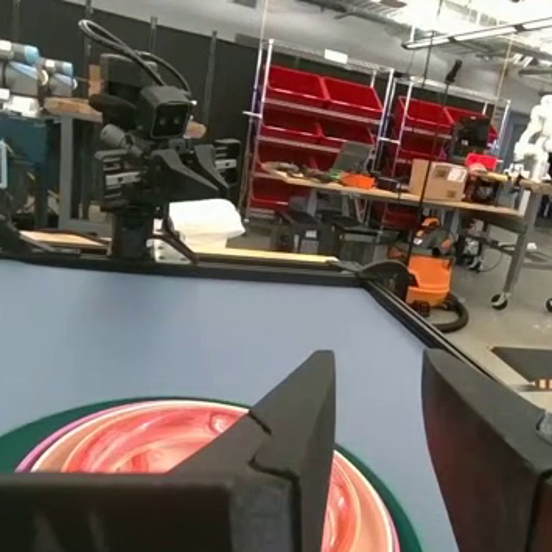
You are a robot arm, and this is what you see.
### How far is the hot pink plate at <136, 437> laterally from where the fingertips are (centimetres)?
12.4 centimetres left, more or less.

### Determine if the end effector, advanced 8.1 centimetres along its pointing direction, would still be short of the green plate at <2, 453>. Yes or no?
Yes.

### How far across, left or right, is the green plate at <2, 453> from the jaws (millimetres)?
Around 189 millimetres left.

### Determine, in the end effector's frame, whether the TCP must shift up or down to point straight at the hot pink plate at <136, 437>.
Shift down.

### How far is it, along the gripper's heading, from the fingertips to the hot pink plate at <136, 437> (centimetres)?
15.1 centimetres forward.

